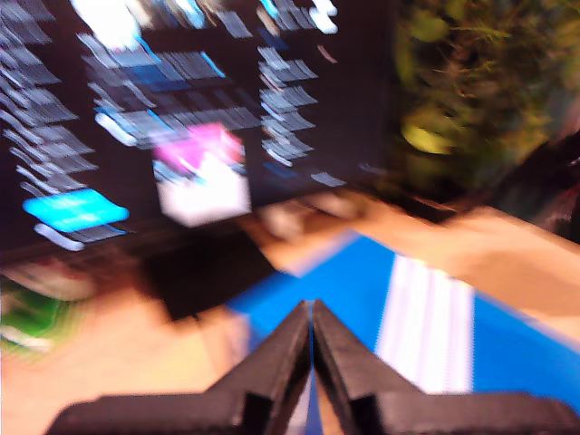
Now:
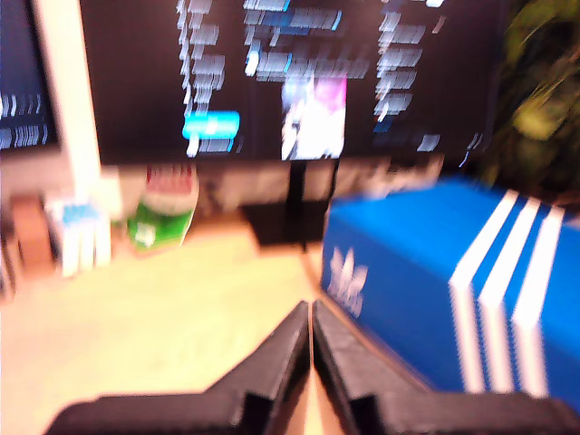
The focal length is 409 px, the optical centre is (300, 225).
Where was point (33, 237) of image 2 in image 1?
out of view
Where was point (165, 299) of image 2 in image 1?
out of view
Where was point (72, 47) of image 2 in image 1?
out of view
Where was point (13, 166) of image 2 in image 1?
out of view
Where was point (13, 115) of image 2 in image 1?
out of view
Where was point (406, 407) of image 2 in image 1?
on the gripper
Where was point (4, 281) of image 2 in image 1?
out of view
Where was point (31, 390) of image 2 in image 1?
out of view
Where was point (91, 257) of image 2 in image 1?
out of view
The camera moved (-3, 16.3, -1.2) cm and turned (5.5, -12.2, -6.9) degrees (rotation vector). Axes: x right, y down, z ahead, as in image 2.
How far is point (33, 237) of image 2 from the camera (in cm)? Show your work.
Match in image 1: out of view, so can't triangulate
Estimated depth: about 45.8 cm
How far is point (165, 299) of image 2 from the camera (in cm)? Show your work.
Match in image 1: out of view, so can't triangulate
Estimated depth: about 39.2 cm
